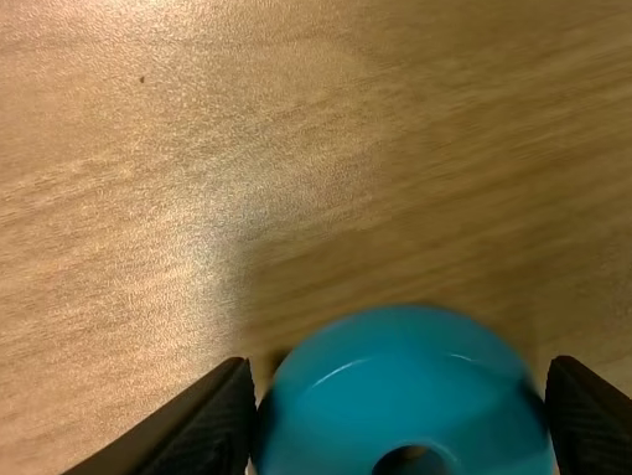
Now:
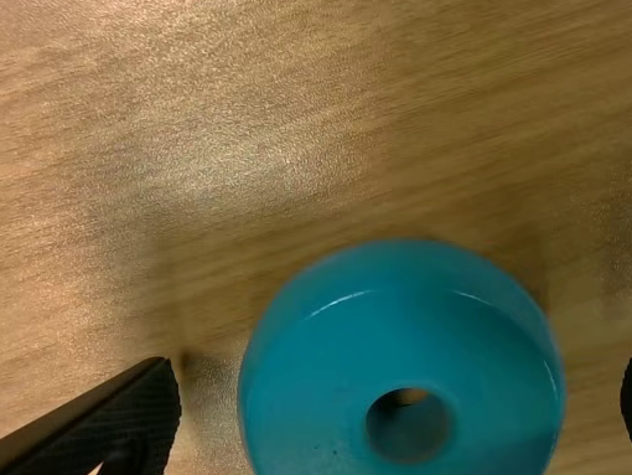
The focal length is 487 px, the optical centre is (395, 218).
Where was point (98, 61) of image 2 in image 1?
[133, 171]
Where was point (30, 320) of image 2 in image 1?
[58, 398]
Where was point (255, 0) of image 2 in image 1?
[270, 119]
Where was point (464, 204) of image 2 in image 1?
[452, 290]
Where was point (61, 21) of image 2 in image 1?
[102, 138]
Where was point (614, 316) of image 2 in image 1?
hidden
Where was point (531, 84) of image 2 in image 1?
[509, 186]
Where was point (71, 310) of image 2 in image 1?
[96, 388]
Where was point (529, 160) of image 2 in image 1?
[510, 251]
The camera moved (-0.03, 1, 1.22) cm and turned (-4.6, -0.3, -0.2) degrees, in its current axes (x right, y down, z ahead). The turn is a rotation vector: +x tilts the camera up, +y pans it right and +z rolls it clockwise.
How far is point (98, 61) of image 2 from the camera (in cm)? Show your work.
Same point in image 1: (133, 171)
Lens distortion: small
Without the rotation = (133, 171) rotated by (4.6, 0.3, 0.2) degrees = (134, 130)
Parallax in y = 130 - 61 = 69 px
Pixels from centre = 130 - 218 = -88 px
Depth = (focal length × move down - pixels from centre × move ahead) / parallax = (487 × 1 - (-88) × 1.22) / 69 = (487 - (-107.36)) / 69 = 594.36 / 69 = 8.6 cm
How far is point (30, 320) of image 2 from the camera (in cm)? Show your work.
Same point in image 1: (58, 398)
Lens distortion: too large to triangulate
Depth by eye ≈ 9.6 cm
